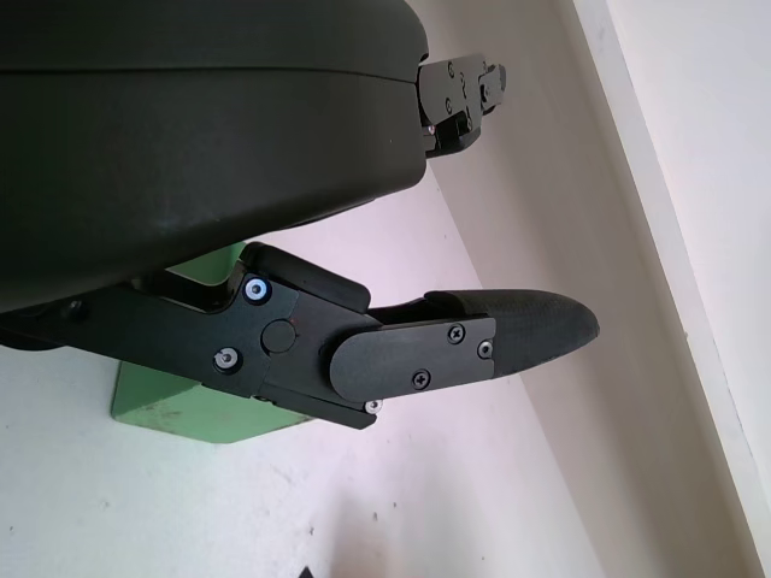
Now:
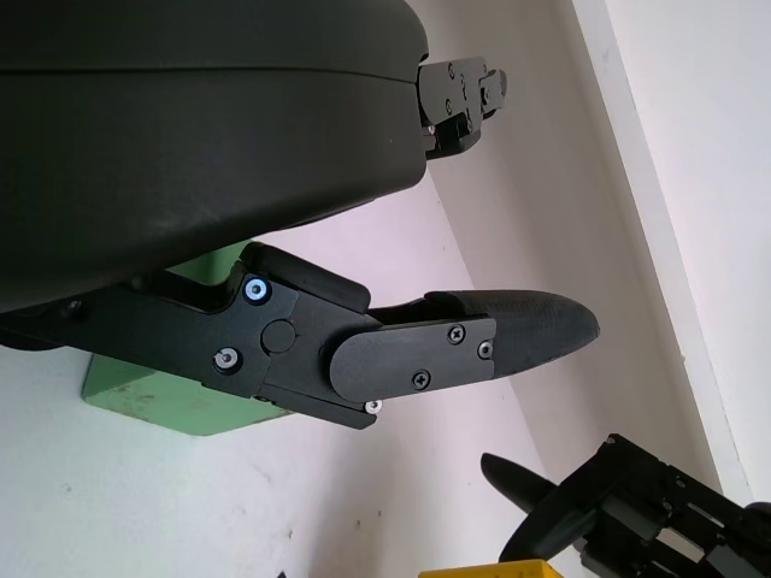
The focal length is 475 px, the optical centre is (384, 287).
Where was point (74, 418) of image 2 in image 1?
[105, 435]
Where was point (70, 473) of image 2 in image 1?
[106, 488]
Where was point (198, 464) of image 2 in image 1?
[222, 470]
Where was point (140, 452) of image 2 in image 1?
[168, 463]
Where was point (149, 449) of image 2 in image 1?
[177, 460]
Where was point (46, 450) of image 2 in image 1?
[82, 468]
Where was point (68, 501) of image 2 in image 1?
[105, 514]
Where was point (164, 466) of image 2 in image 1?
[191, 475]
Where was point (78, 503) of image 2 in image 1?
[115, 515]
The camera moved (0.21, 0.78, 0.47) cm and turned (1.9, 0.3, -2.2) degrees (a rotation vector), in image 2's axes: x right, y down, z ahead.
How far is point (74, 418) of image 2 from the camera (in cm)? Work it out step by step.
In image 1: (105, 435)
Lens distortion: small
Corrected for the turn = (105, 435) rotated by (-1.9, -0.3, 2.2) degrees = (93, 442)
Shift in y = 442 - 418 = 24 px
Pixels from centre = 442 - 287 = 155 px
Depth = (focal length * move down - pixels from centre * move ahead) / shift = (475 * 0.78 - 155 * 0.47) / 24 = (370.5 - 72.85) / 24 = 297.65 / 24 = 12.4 cm
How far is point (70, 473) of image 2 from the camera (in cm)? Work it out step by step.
In image 1: (106, 488)
Lens distortion: small
Corrected for the turn = (106, 488) rotated by (-1.9, -0.3, 2.2) degrees = (91, 496)
Shift in y = 496 - 473 = 23 px
Pixels from centre = 496 - 287 = 209 px
Depth = (focal length * move down - pixels from centre * move ahead) / shift = (475 * 0.78 - 209 * 0.47) / 23 = (370.5 - 98.23) / 23 = 272.27 / 23 = 11.8 cm
